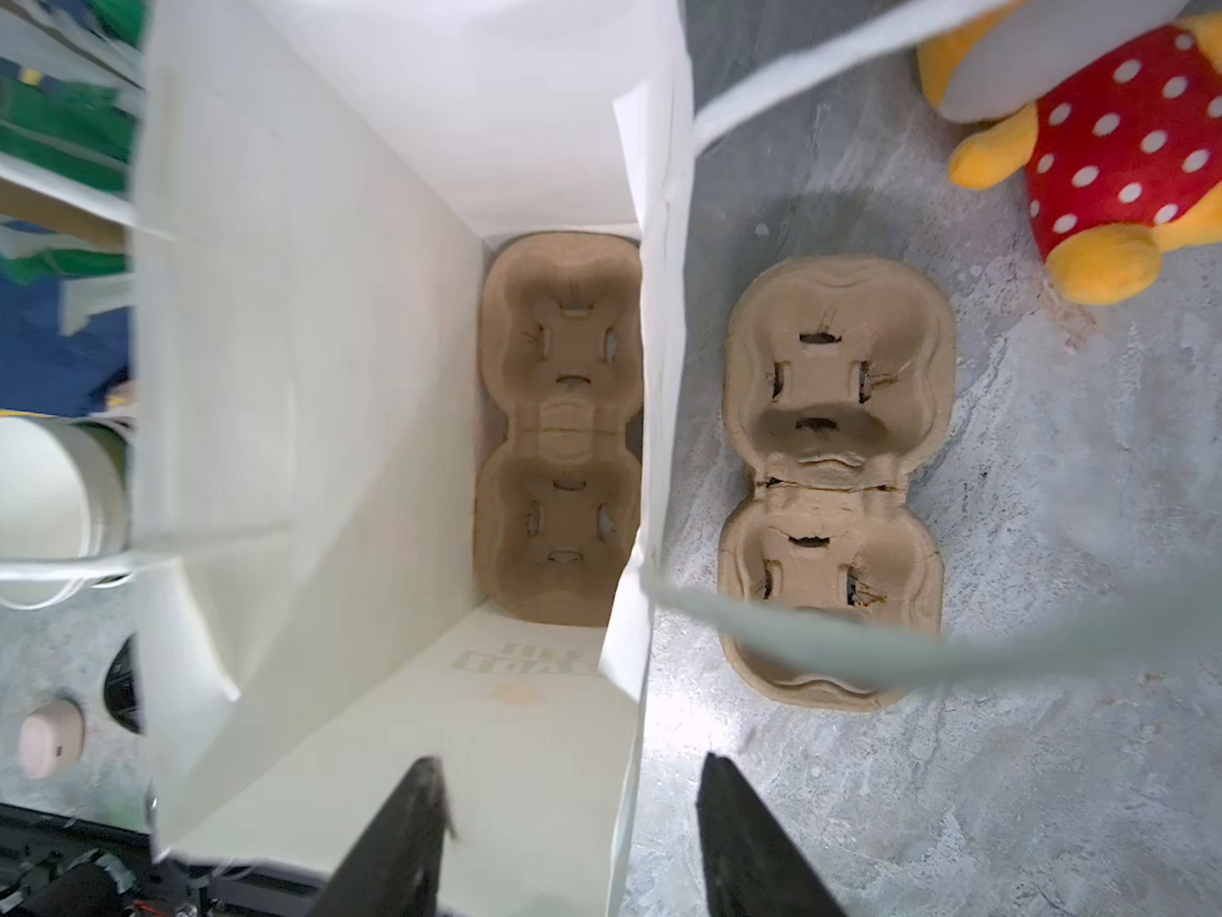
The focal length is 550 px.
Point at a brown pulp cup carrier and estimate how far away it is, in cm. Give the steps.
Position in the image: (840, 348)
Opposite edges: (826, 612), (846, 256)
Size in pixels = √((846 − 826)² + (612 − 256)²) = 357 px
Physical size ≈ 18.4 cm
Depth = focal length × physical size ÷ size in pixels = 550 × 18.4 ÷ 357 = 28.3 cm
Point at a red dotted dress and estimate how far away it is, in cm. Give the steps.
Position in the image: (1148, 126)
Opposite edges: (1074, 74), (1179, 216)
Size in pixels = √((1179 − 1074)² + (216 − 74)²) = 177 px
Physical size ≈ 7.9 cm
Depth = focal length × physical size ÷ size in pixels = 550 × 7.9 ÷ 177 = 24.5 cm
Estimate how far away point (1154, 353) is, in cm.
30.0
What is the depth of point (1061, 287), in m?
0.276
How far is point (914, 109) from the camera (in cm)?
31.9
